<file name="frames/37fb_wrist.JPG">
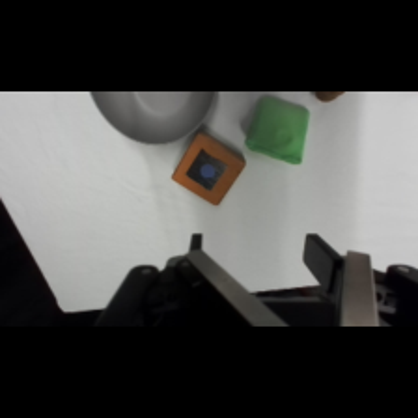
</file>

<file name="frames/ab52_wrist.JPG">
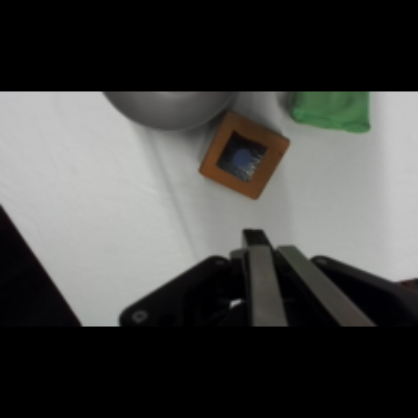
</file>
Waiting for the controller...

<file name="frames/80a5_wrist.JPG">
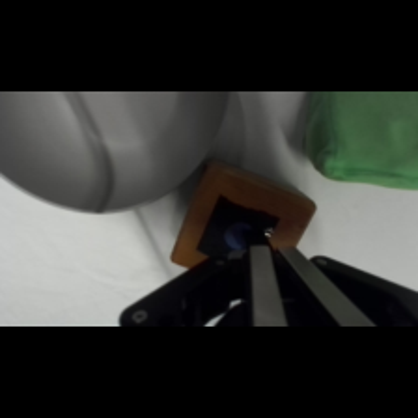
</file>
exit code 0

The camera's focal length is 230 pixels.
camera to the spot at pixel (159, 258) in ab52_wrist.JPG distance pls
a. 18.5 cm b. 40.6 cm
b
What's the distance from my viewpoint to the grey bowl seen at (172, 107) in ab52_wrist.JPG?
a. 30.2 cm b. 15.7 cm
a
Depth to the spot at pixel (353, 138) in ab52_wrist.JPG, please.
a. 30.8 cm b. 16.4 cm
a
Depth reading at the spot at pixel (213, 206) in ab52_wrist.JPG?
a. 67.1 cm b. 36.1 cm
b
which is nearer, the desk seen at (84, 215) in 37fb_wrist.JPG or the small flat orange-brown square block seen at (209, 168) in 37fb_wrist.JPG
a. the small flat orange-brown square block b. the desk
a
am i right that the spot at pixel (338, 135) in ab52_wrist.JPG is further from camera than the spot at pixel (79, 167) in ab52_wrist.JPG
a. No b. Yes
a
